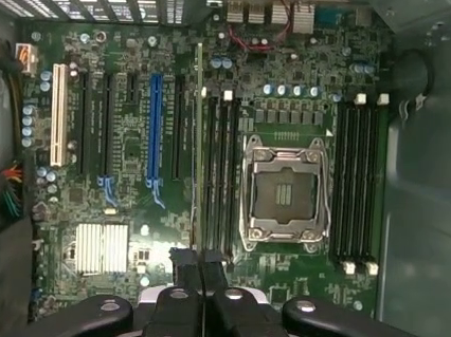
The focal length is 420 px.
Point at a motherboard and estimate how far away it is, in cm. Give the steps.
Location: (215, 134)
Endpoints: (32, 164), (384, 160)
Span in pixels = sqrt((384 - 32)^2 + (164 - 160)^2) = 352 px
Real span ≈ 31.1 cm
Depth = focal length * real span / span in pixels = 420 * 31.1 / 352 = 37.1 cm
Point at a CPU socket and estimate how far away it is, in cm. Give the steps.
Location: (285, 185)
Endpoints: (284, 148), (284, 241)
Span in pixels = 241 - 148 = 93 px
Real span ≈ 8.2 cm
Depth = focal length * real span / span in pixels = 420 * 8.2 / 93 = 37.0 cm
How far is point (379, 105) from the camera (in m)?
0.365
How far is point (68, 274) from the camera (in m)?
0.368
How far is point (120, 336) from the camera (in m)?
0.095
